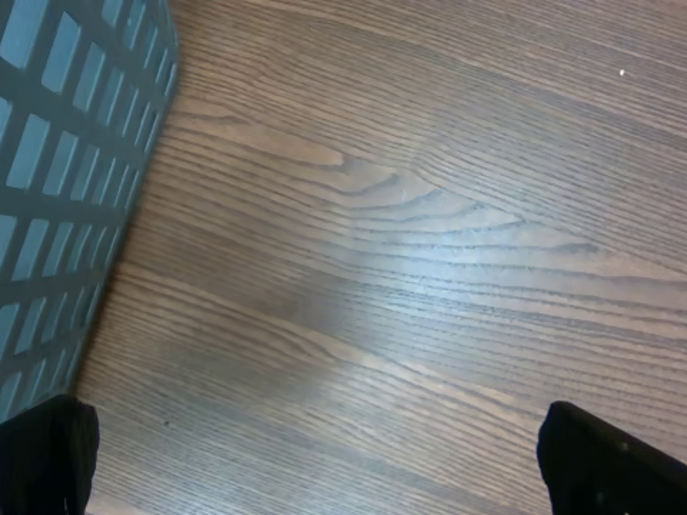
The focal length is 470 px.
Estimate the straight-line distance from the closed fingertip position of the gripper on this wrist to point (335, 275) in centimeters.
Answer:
23.1

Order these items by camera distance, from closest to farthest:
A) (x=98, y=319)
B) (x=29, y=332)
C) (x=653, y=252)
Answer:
1. (x=29, y=332)
2. (x=98, y=319)
3. (x=653, y=252)

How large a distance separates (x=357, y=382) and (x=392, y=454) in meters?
0.056

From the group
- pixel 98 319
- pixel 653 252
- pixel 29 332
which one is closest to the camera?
pixel 29 332

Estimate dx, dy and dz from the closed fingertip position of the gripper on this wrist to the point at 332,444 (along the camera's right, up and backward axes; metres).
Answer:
(-0.001, -0.097, -0.229)

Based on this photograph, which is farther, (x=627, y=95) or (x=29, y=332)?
(x=627, y=95)

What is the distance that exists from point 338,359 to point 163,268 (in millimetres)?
138

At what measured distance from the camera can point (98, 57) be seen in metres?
0.190

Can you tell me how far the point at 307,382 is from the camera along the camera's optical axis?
0.323m

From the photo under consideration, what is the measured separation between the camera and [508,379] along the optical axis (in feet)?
1.085

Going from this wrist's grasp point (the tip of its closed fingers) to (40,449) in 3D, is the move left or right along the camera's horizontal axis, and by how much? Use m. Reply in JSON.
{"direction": "left", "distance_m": 0.046}

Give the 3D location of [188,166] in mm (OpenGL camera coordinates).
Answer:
(-109, 64, -319)

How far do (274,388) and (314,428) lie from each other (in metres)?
0.040

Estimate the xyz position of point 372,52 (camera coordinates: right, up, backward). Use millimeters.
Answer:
(20, 144, -327)

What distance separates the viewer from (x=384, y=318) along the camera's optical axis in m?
0.326

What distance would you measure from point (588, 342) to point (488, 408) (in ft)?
0.275

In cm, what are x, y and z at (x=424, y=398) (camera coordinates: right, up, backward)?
(5.6, -9.8, -32.8)

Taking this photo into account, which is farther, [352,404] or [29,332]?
[352,404]

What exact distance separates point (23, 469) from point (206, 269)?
0.827 ft

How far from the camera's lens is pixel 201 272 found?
31.9 centimetres

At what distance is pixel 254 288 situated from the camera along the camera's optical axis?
1.054 feet

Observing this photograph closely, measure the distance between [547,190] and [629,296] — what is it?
9.4 cm

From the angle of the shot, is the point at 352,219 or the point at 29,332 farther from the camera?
the point at 352,219

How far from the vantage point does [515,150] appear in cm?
33.2

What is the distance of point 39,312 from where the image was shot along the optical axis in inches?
8.53

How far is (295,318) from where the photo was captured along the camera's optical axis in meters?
0.323

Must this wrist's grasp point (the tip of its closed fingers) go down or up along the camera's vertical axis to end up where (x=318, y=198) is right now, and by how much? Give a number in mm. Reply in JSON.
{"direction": "up", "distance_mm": 75}
